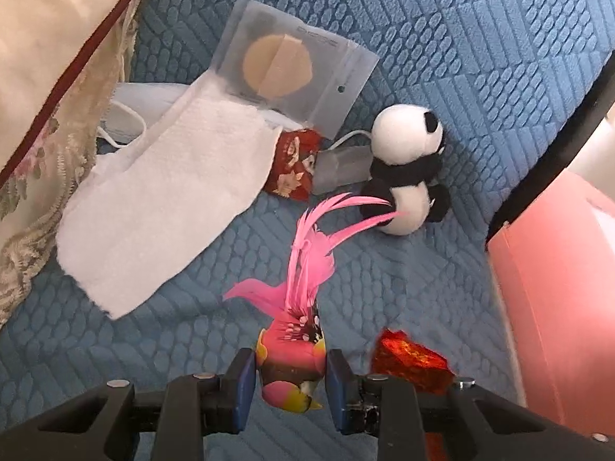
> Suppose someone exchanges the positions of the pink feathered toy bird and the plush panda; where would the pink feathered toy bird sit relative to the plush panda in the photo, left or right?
right
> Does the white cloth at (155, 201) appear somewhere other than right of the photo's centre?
yes
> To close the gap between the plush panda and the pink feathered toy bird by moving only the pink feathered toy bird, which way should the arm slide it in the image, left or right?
right
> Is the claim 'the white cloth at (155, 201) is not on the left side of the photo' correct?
no
